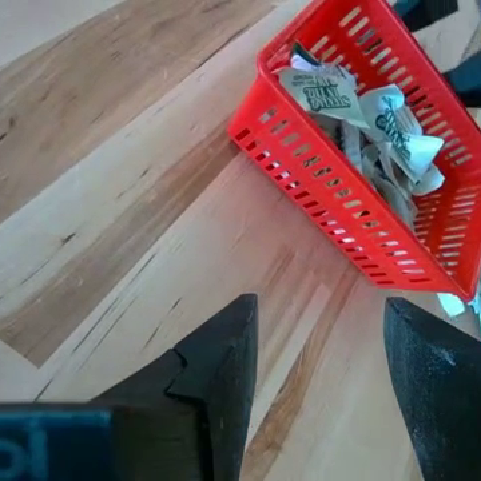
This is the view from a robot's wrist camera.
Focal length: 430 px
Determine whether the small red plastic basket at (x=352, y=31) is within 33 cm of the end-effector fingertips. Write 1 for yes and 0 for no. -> 1
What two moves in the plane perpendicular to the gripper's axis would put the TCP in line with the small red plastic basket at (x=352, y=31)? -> right 2.6 cm / up 8.6 cm
